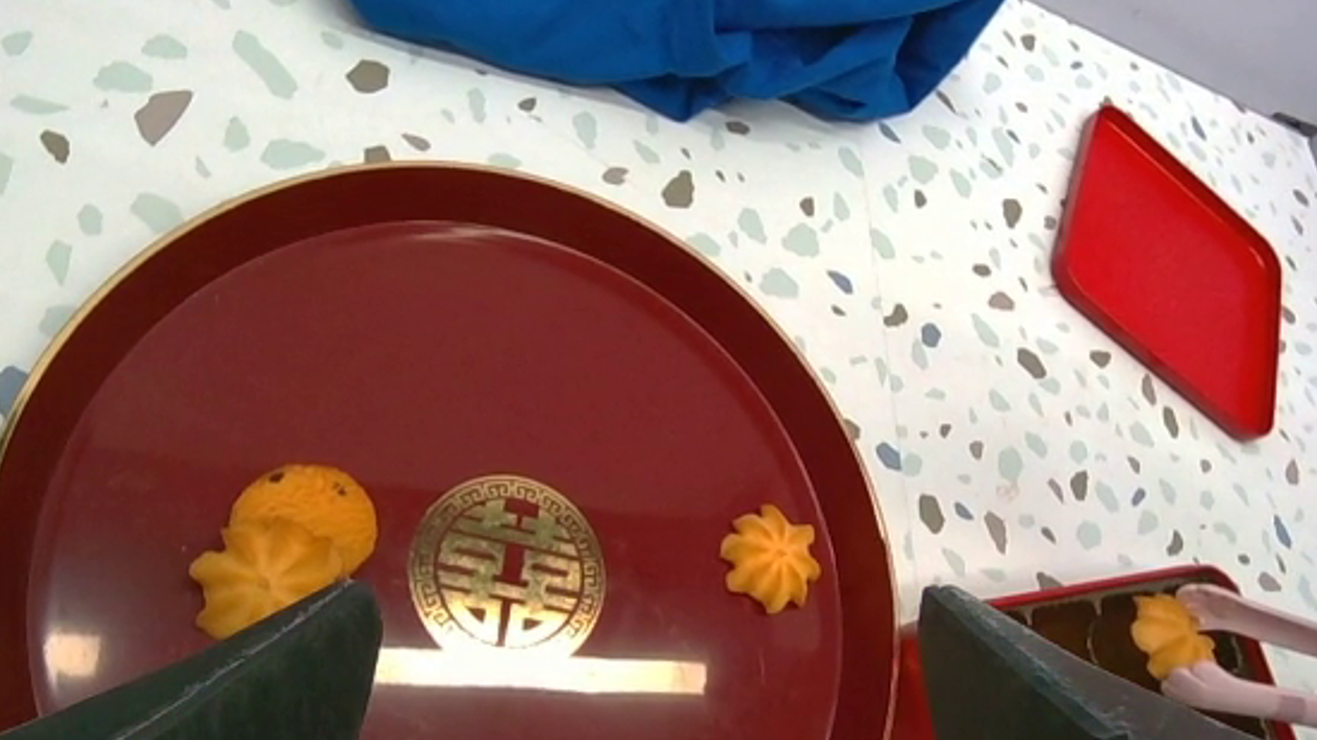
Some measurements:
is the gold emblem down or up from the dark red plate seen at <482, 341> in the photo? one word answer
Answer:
down
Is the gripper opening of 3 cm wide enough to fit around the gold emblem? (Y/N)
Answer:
N
